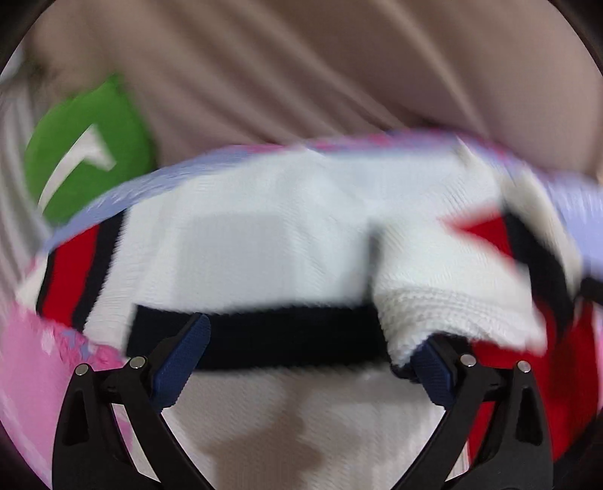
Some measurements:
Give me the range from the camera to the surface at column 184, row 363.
around 7.9 centimeters
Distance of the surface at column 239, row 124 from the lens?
around 34.3 centimeters
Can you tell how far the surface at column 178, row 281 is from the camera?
around 17.2 centimeters
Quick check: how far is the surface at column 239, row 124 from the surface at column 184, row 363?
around 36.9 centimeters
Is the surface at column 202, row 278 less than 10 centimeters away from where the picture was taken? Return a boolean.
false
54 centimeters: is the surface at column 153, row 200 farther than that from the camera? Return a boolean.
false
